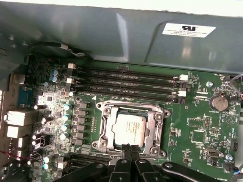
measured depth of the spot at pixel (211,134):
20.1 cm
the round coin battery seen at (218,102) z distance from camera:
19.5 cm
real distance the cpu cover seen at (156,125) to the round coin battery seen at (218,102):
8.6 cm
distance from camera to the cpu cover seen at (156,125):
20.3 cm
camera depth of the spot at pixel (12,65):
16.5 cm
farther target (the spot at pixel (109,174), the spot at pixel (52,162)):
the spot at pixel (52,162)
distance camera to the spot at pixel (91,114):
21.3 cm
